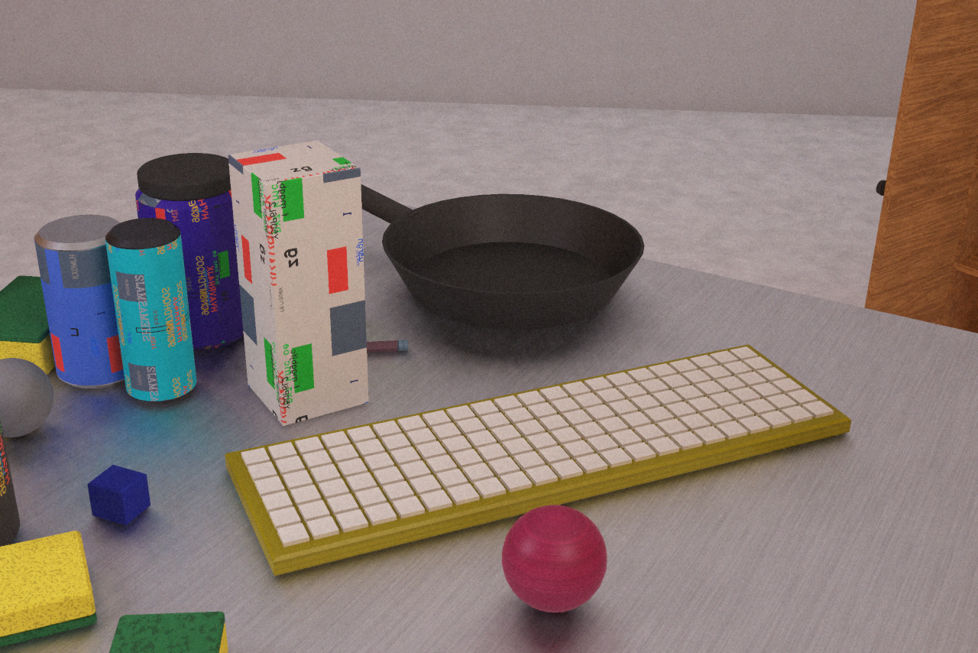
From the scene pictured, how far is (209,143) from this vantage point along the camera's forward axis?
3.52 meters

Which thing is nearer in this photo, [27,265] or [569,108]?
[27,265]

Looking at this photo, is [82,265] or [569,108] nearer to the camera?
[82,265]

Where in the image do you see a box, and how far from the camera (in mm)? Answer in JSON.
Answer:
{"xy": [301, 278], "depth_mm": 841}

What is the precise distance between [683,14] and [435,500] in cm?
324.7

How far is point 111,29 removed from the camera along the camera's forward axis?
3903 mm

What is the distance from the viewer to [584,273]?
1.13 metres

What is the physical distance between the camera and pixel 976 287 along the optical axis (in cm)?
236.0

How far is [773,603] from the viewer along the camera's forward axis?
71.0 centimetres

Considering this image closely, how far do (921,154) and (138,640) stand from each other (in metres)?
1.76

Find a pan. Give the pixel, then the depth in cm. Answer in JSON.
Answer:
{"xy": [508, 257], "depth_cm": 116.3}

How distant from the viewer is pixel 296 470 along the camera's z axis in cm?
80.1

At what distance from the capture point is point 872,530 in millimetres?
777

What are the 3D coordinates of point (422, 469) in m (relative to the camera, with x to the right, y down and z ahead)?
(-0.045, 0.096, 0.803)

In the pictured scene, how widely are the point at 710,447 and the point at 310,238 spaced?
31.5cm

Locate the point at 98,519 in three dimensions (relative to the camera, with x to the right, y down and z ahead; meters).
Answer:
(-0.254, 0.125, 0.776)

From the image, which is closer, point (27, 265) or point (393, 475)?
point (393, 475)

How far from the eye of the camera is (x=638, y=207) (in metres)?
3.09

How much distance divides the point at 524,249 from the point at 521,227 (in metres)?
0.03
